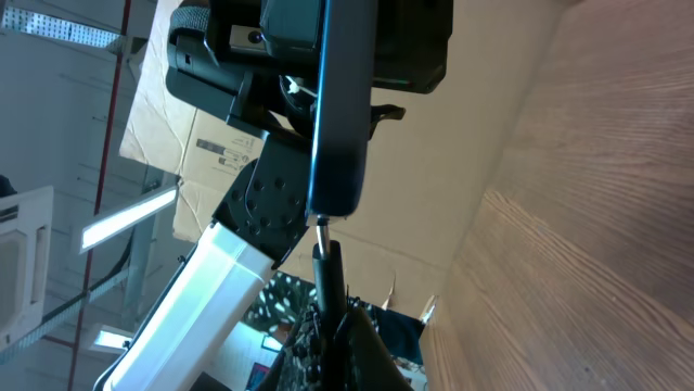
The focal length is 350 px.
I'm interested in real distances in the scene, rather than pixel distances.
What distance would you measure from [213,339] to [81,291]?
14.075ft

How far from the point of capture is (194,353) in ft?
0.85

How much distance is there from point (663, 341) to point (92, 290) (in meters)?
4.22

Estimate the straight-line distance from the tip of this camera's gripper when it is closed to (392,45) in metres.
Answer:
0.10

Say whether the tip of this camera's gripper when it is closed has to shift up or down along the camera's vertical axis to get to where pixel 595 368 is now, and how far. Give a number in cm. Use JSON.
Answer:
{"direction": "down", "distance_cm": 14.4}

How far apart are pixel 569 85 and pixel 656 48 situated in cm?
16.3

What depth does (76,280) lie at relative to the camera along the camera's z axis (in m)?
3.54

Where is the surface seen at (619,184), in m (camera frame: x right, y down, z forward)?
(0.327, -0.012, 0.413)

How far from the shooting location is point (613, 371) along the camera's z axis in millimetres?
337

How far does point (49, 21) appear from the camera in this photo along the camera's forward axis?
7.988ft

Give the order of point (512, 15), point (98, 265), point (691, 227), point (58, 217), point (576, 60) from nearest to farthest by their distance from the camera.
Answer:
1. point (691, 227)
2. point (576, 60)
3. point (512, 15)
4. point (58, 217)
5. point (98, 265)

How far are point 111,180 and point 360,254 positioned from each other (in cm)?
359.1

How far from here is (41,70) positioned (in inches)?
110.77

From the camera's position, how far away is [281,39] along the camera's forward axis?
12.6 centimetres

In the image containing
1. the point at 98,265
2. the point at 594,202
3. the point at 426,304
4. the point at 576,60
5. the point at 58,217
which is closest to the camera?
the point at 594,202

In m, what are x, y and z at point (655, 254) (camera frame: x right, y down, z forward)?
(0.302, 0.059, 0.338)

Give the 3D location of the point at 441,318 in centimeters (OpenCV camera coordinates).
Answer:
(21.5, 27.4, 77.1)

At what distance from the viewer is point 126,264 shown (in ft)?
12.16

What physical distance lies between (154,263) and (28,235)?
6.351ft

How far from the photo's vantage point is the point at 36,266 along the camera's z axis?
6.916 feet

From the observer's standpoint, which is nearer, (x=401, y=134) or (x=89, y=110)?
(x=401, y=134)

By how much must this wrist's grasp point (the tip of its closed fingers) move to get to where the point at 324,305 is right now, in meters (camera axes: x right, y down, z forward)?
(-0.004, -0.008, -0.012)

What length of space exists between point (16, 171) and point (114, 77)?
1166mm

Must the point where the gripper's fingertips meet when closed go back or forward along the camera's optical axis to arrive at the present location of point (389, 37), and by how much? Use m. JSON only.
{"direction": "forward", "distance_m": 0.032}

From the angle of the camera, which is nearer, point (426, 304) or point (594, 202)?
point (594, 202)

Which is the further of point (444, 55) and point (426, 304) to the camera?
point (426, 304)

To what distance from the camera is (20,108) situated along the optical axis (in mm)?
2721
